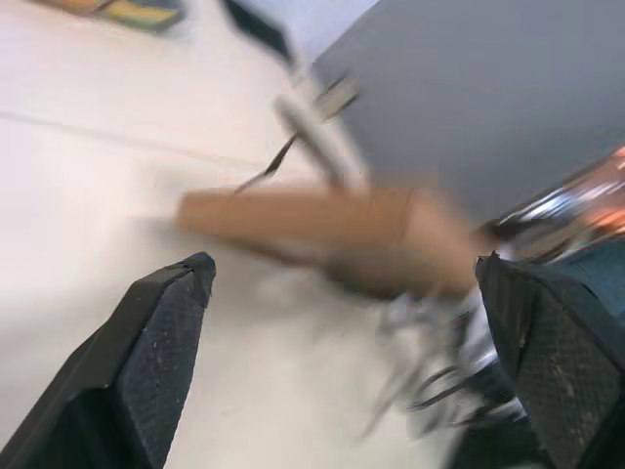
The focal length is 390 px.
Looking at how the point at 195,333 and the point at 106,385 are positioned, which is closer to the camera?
the point at 106,385

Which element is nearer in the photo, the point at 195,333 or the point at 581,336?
the point at 581,336

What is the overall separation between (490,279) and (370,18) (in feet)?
2.671

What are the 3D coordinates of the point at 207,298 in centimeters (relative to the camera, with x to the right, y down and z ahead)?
(-2.9, 1.7, 10.5)

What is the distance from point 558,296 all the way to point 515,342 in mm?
17

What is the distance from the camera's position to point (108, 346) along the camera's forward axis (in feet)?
0.205

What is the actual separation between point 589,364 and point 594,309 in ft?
0.039

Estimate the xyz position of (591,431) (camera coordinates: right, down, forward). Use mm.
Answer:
(45, 32, 62)

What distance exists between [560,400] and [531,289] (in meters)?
0.021

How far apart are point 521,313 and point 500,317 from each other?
0.011 metres

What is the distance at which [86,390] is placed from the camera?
56 millimetres

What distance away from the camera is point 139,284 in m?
0.081

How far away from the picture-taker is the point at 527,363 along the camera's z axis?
0.256 feet

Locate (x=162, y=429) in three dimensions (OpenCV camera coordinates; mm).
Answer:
(-27, 35, 70)

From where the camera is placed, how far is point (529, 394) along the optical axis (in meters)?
0.078

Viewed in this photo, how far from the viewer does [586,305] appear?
0.069m

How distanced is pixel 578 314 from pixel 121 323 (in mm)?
80

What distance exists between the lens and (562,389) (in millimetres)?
67

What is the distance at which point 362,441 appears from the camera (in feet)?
1.063

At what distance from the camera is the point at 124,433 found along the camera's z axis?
60 mm
